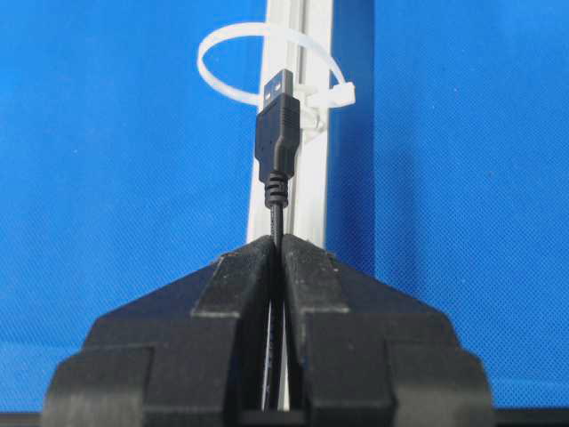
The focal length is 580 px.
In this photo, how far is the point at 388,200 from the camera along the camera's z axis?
0.824ft

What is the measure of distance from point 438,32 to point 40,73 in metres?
0.20

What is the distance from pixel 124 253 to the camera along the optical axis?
24.0cm

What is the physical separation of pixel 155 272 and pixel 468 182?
0.14 meters

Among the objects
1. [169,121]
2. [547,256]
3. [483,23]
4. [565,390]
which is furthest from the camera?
[483,23]

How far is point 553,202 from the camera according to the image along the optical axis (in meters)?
0.25

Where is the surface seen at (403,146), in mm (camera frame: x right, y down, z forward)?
(55, -34, 262)

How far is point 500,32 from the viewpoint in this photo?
288mm

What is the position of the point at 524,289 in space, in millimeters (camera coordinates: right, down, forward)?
(100, 28, 236)

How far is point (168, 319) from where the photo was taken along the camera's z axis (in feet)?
0.30

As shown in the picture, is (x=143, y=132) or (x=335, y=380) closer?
(x=335, y=380)

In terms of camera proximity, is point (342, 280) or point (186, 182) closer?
point (342, 280)

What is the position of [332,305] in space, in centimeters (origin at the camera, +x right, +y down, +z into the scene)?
(0.9, 1.4, 9.8)

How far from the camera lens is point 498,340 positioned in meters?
0.23

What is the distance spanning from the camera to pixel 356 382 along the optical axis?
77 mm

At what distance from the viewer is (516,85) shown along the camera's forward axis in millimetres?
275

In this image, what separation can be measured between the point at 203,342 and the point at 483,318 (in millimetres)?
176

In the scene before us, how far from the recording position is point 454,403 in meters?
0.07

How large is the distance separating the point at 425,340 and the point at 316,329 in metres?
0.02

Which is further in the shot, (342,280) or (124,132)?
(124,132)

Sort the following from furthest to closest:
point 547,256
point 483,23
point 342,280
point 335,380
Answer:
point 483,23
point 547,256
point 342,280
point 335,380

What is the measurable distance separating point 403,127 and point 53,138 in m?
0.16

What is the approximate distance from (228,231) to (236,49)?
0.313ft
